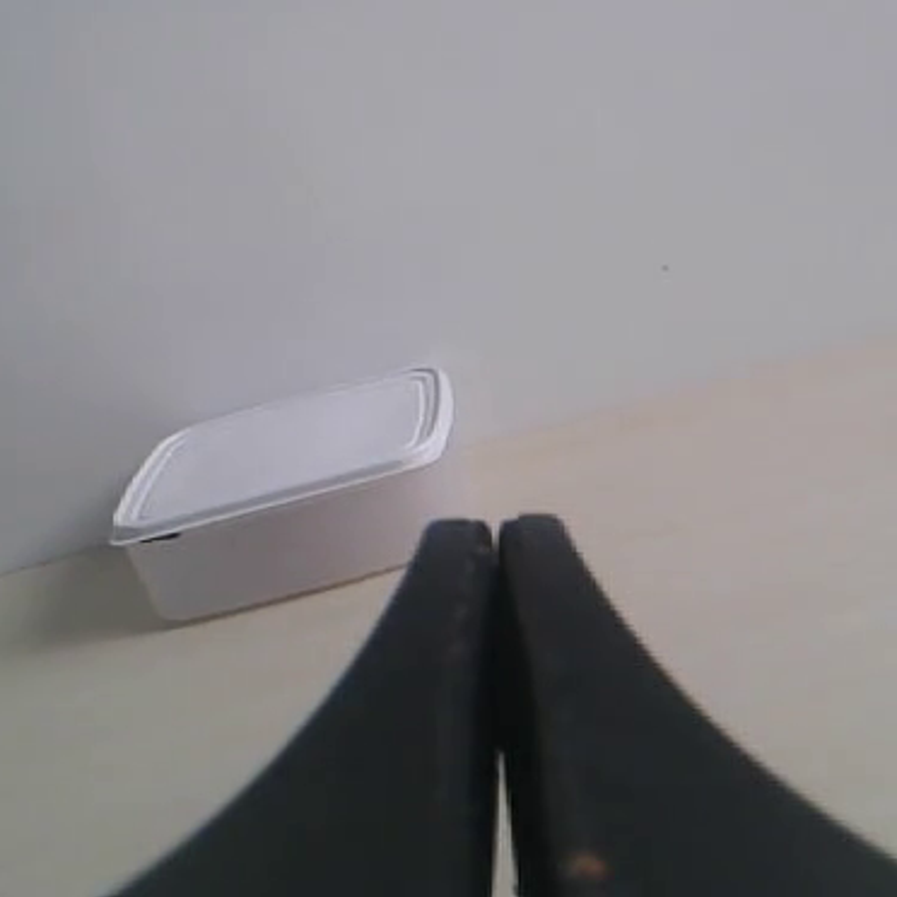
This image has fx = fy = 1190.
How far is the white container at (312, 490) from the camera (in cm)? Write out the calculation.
Actual size ≈ 17.8 cm
Edge pixels: (111, 542), (441, 459)
Size in pixels = √((441 - 111)² + (542 - 459)²) = 340 px
Distance = focal length × actual size / size in pixels = 1190 × 17.8 / 340 = 62.3 cm
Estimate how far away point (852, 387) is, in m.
0.68
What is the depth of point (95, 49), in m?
0.65
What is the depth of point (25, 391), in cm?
72.5
